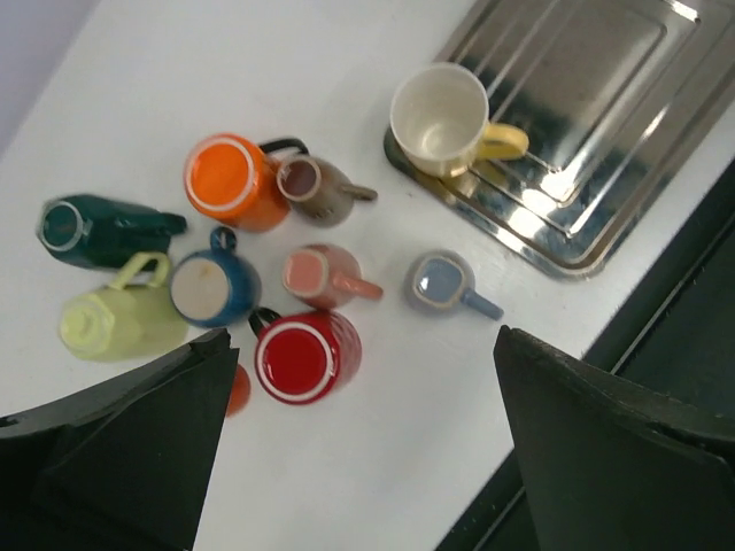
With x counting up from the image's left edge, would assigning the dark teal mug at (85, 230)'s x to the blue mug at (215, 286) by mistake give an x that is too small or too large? too small
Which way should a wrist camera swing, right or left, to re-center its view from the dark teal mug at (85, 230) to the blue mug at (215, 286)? right
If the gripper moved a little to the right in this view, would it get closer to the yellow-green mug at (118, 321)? no
